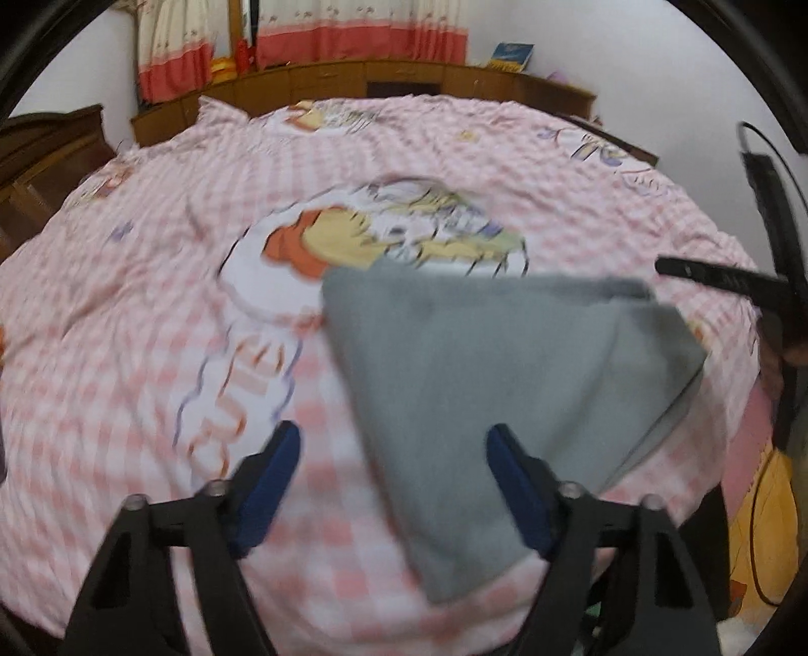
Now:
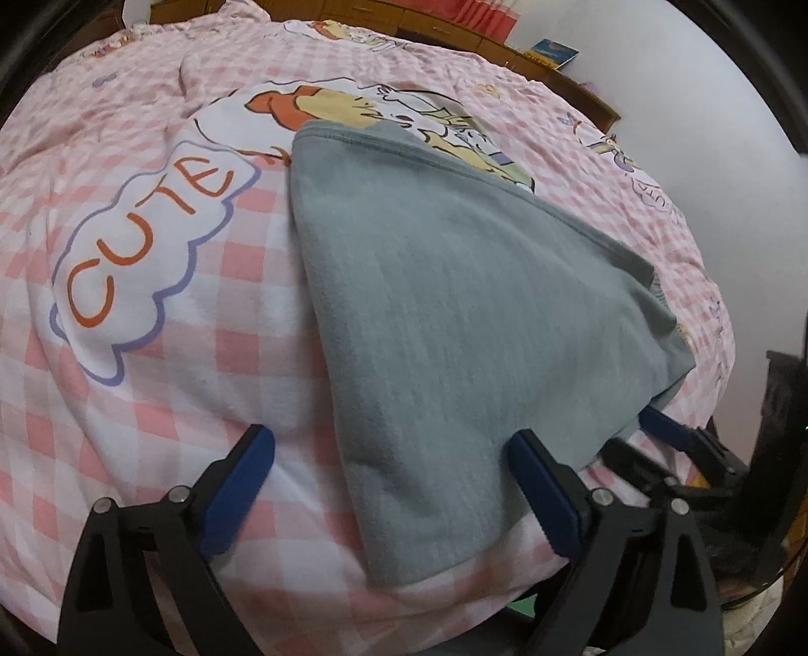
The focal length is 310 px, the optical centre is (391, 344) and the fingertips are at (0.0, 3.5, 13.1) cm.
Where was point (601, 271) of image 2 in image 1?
[594, 313]
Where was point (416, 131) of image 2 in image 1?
[410, 248]
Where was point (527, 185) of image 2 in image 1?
[518, 250]
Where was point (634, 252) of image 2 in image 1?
[626, 275]
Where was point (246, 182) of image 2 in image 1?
[294, 355]
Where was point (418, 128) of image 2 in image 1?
[411, 241]
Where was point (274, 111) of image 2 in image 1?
[291, 258]
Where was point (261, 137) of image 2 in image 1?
[291, 294]
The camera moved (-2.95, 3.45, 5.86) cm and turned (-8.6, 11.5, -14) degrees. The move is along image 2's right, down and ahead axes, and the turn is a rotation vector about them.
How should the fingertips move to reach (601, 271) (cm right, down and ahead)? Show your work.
In image 1: (594, 313)
Lens distortion: too large to triangulate
Depth ≈ 18.6 cm
Right of the camera ≈ 15.5 cm
Down from the camera ≈ -5.4 cm
From the fingertips = (right, down, depth) - fingertips = (15.5, -5.4, 18.6) - (0.0, 3.5, 13.1) = (15.5, -8.9, 5.5) cm
Would the fingertips close on that exact spot? no
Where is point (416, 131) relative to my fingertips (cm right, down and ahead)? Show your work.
In image 1: (410, 248)
Lens distortion: too large to triangulate
Depth ≈ 19.8 cm
Right of the camera ≈ 2.0 cm
Down from the camera ≈ -16.4 cm
From the fingertips = (right, down, depth) - fingertips = (2.0, -16.4, 19.8) - (0.0, 3.5, 13.1) = (2.0, -19.9, 6.7) cm
Would the fingertips close on that exact spot? no
